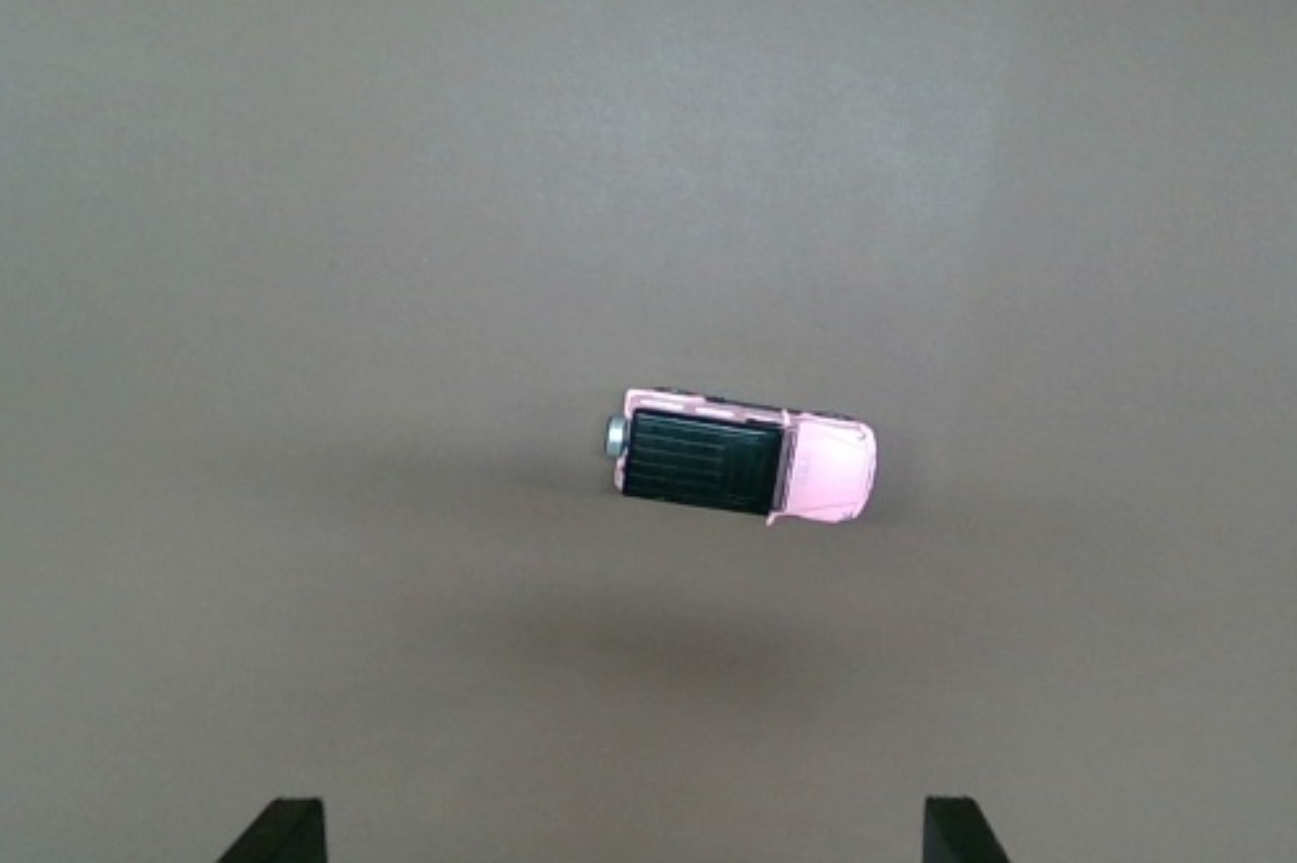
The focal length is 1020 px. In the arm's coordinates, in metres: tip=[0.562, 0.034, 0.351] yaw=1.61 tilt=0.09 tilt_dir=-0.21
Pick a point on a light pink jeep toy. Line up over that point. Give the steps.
Light pink jeep toy: pixel (686, 448)
Going straight down, the gripper lands at: (683, 452)
Gap right in the picture ≈ 0.001 m
Gap up in the picture ≈ 0.002 m
Picture right, in the arm's axes = (cos(yaw), sin(yaw)) = (cos(1.61), sin(1.61)) = (-0.039, 0.999)
Picture up, in the arm's axes = (-sin(yaw), cos(yaw)) = (-0.999, -0.039)
Move = gap right × picture right + gap up × picture up = 0.001 × (-0.039, 0.999) + 0.002 × (-0.999, -0.039) = (-0.002, 0.001) m
New position = tip + move = (0.562, 0.034) + (-0.002, 0.001) = (0.560, 0.035) m
Length of the move = √((-0.002)² + 0.001²) = 0.002 m
Lined up before moving (within 0.02 m)? 0.002 < 0.02, so yes
